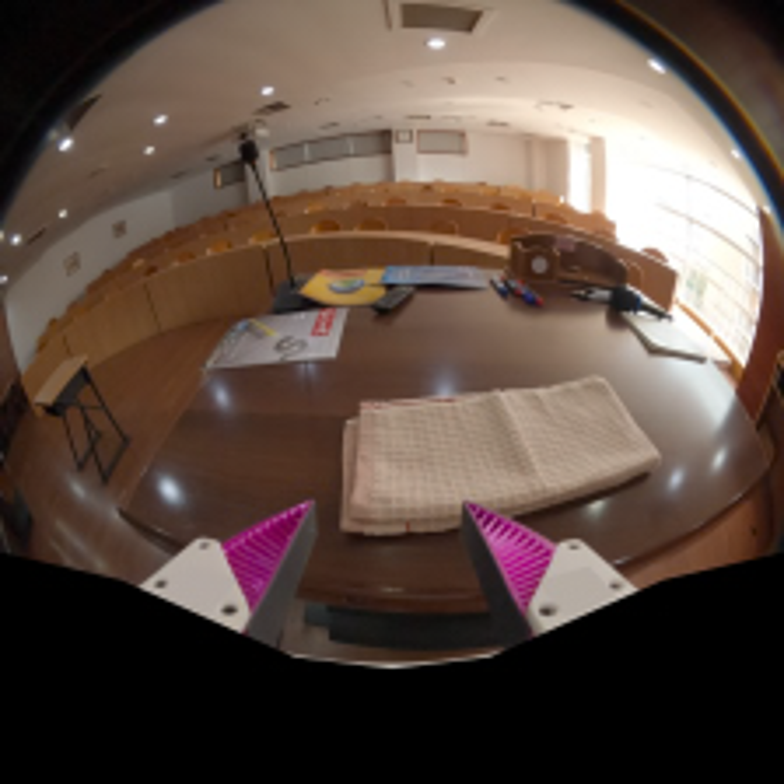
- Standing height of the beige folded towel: 3.3 cm
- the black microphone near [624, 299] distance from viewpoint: 62.5 cm
